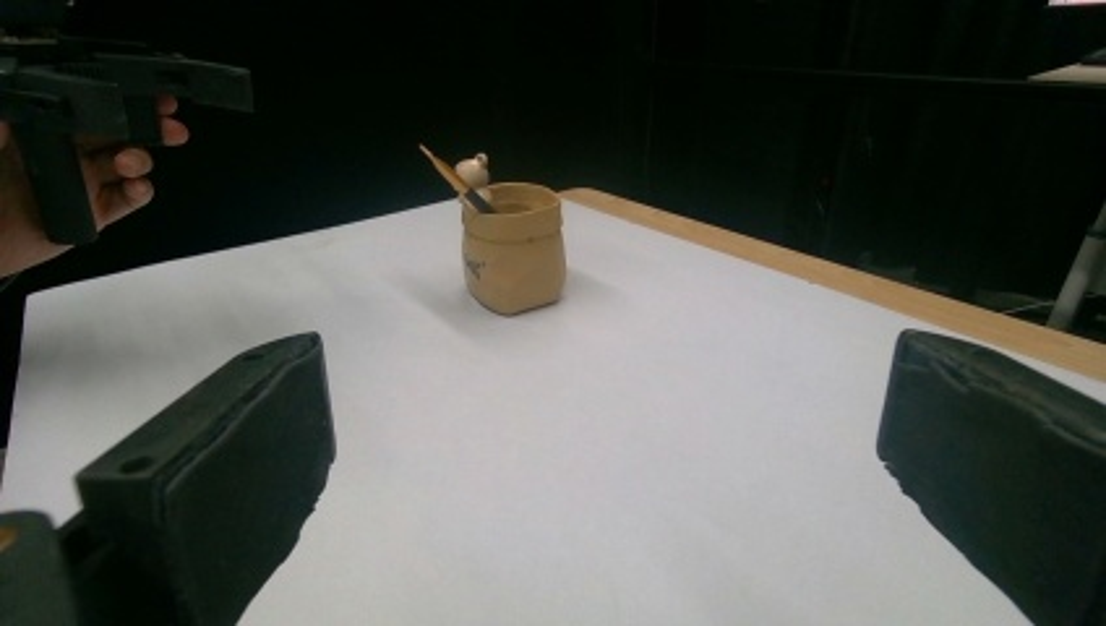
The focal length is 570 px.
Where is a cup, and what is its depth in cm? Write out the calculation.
Pixel: (512, 246)
Edge pixels: (463, 249), (562, 249)
Span in pixels = 562 - 463 = 99 px
True span ≈ 7.2 cm
Depth = focal length × true span / span in pixels = 570 × 7.2 / 99 = 41.5 cm
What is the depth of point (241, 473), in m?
0.066
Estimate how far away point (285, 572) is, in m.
0.224
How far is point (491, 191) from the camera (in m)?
0.429
